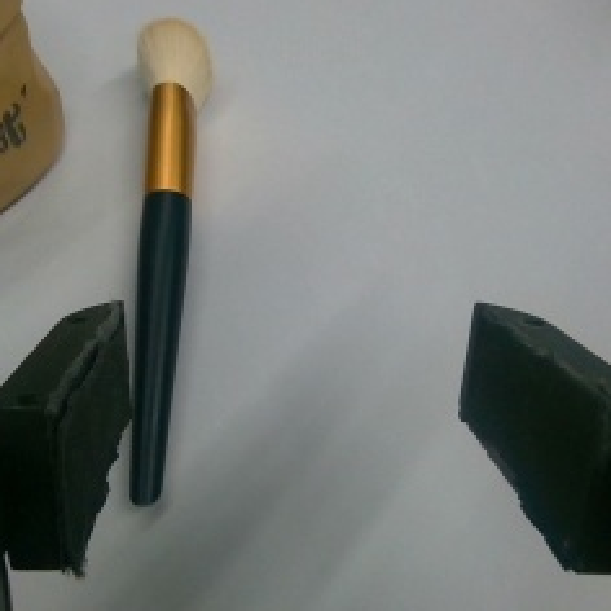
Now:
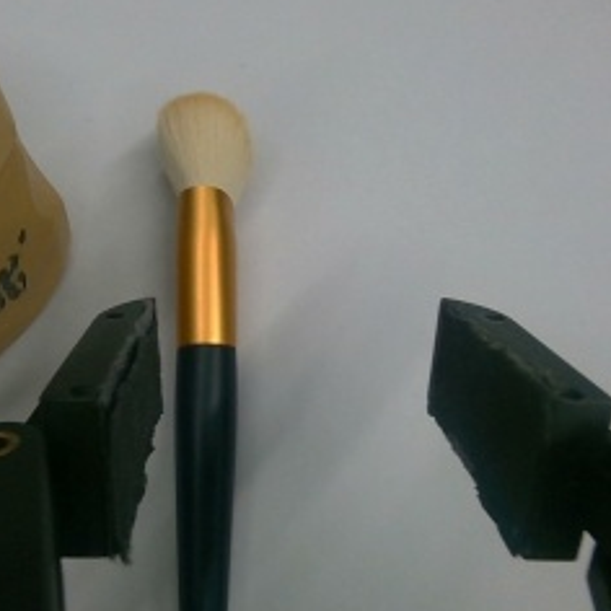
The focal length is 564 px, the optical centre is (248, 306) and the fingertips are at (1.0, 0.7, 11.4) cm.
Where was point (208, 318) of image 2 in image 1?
[172, 173]
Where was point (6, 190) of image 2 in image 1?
[13, 43]
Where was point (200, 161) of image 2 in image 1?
[168, 64]
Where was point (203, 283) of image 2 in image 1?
[168, 148]
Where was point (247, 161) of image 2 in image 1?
[207, 77]
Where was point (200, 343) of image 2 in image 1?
[163, 191]
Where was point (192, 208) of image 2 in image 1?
[162, 99]
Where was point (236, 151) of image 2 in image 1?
[198, 63]
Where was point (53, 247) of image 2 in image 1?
[49, 120]
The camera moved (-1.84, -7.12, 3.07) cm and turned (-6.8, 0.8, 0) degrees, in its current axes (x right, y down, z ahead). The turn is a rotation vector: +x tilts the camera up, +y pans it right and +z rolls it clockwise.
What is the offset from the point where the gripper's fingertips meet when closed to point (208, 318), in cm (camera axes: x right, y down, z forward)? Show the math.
In image 1: (172, 173)
Lens distortion: small
Corrected for the turn = (172, 173) rotated by (6.8, -0.8, 0) degrees = (161, 100)
Shift in y = 100 − 318 = -218 px
Pixels from centre = 100 − 306 = -206 px
Depth = (focal length × move down − pixels from centre × move ahead) ÷ shift = (564 × (-7.12) − (-206) × 3.07) ÷ (-218) = (-4015.68 − (-632.42)) ÷ (-218) = -3383.26 ÷ (-218) = 15.5 cm
Right of the camera = (x − centre x) × depth ÷ focal length = (208 − 248) × 15.5 ÷ 564 = -1.1 cm
Down from the camera = (y − centre y) × depth ÷ focal length = (318 − 306) × 15.5 ÷ 564 = 0.3 cm
Offset = (right, down, depth) − fingertips = (-1.1, 0.3, 15.5) − (1.0, 0.7, 11.4) = (-2.1, -0.4, 4.1) cm
Would closing now pinch that exact spot? no
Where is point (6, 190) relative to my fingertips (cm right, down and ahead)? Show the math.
In image 1: (13, 43)
Lens distortion: small
Corrected for the turn = (13, 43) rotated by (6.8, -0.8, 0) degrees = (-12, -46)
Shift in y = -46 − 190 = -236 px
Pixels from centre = -46 − 306 = -352 px
Depth = (focal length × move down − pixels from centre × move ahead) ÷ shift = (564 × (-7.12) − (-352) × 3.07) ÷ (-236) = (-4015.68 − (-1080.64)) ÷ (-236) = -2935.04 ÷ (-236) = 12.4 cm
Right of the camera = (x − centre x) × depth ÷ focal length = (6 − 248) × 12.4 ÷ 564 = -5.3 cm
Down from the camera = (y − centre y) × depth ÷ focal length = (190 − 306) × 12.4 ÷ 564 = -2.6 cm
Offset = (right, down, depth) − fingertips = (-5.3, -2.6, 12.4) − (1.0, 0.7, 11.4) = (-6.3, -3.3, 1.0) cm
Would closing now pinch that exact spot? no
